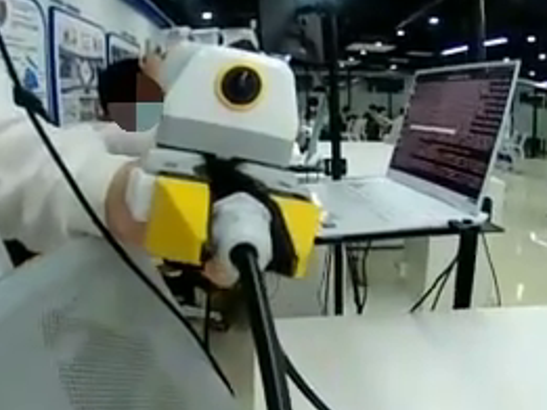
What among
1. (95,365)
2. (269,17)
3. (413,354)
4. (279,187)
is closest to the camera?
(279,187)

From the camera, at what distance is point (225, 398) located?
39.3 cm

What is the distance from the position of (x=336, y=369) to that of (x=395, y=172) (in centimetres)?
50.0

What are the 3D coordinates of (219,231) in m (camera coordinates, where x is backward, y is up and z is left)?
(-0.162, -0.009, 0.020)

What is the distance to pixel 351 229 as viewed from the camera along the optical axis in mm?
587

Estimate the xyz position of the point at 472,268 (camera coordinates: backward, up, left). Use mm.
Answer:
(-762, -105, -370)

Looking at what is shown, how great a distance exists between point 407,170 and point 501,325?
35.5 cm

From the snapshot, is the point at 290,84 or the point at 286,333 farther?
the point at 286,333

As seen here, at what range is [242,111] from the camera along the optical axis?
0.242 meters

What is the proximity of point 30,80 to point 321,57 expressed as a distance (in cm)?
164.2

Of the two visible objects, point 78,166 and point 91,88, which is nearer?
point 78,166

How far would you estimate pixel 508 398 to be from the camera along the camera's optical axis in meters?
0.409

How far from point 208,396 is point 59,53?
2.814m

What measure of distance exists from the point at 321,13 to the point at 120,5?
8.790 feet

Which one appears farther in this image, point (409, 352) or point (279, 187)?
point (409, 352)

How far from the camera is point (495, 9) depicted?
4.311 metres

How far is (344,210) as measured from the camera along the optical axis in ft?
2.246

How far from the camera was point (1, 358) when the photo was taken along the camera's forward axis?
0.206 m

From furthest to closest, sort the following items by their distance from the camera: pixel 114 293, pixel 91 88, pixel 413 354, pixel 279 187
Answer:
pixel 91 88 → pixel 413 354 → pixel 114 293 → pixel 279 187

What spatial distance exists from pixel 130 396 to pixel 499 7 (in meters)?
5.355

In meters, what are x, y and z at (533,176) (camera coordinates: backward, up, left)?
(-4.815, 0.531, -3.144)

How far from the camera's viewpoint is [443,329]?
57.3 cm

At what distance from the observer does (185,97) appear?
236mm
